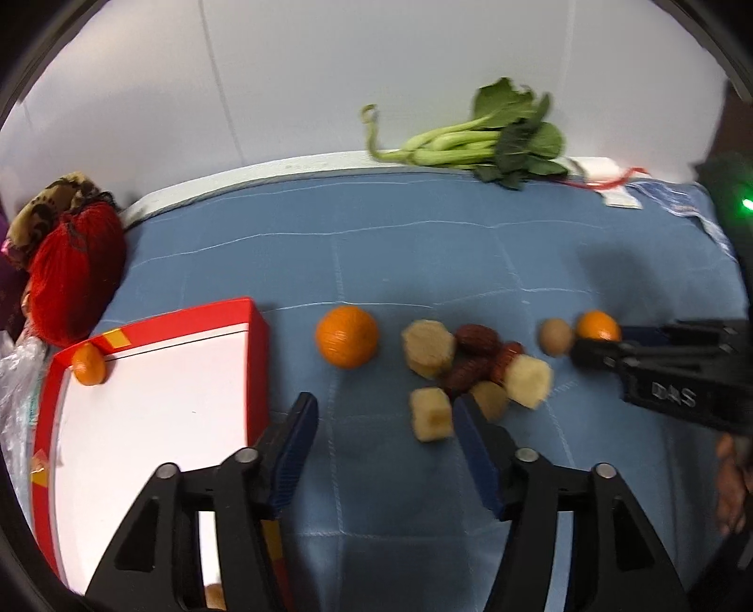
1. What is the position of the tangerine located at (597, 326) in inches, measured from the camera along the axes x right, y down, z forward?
5.3, 0.1, 5.8
